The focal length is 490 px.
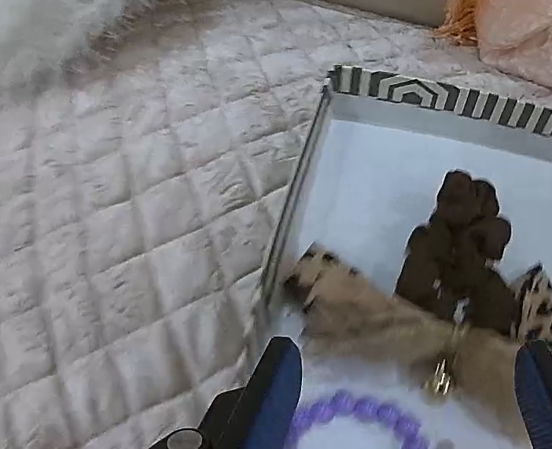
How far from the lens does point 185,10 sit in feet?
1.143

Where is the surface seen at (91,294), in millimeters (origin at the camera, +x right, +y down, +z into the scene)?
(-91, 32, 222)

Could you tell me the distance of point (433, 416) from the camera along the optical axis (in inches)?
6.94

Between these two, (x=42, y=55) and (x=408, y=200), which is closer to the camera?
(x=408, y=200)

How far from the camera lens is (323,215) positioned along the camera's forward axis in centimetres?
23.0

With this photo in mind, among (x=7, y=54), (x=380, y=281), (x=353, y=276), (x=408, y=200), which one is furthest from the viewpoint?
(x=7, y=54)

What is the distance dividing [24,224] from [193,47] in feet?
0.525

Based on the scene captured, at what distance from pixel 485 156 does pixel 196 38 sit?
8.30 inches

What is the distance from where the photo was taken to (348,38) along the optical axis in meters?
0.328

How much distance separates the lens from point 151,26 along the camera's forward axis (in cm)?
33.5

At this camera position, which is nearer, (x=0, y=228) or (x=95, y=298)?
(x=95, y=298)

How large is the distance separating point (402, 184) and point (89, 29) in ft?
0.694

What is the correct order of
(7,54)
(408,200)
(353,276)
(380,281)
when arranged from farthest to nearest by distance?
(7,54), (408,200), (380,281), (353,276)

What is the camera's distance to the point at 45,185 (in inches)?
10.20

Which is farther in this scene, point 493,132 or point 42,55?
point 42,55

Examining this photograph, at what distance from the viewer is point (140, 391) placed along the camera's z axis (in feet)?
0.649

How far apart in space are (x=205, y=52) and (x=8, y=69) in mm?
139

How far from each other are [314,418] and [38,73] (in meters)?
0.271

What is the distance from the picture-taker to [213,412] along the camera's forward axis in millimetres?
91

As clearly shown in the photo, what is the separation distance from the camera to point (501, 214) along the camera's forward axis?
0.735 feet

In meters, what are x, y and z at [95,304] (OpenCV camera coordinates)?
(-0.088, 0.037, 0.220)

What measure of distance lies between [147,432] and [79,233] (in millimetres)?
108

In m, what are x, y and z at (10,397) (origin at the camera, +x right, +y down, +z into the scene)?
(-0.131, 0.077, 0.196)
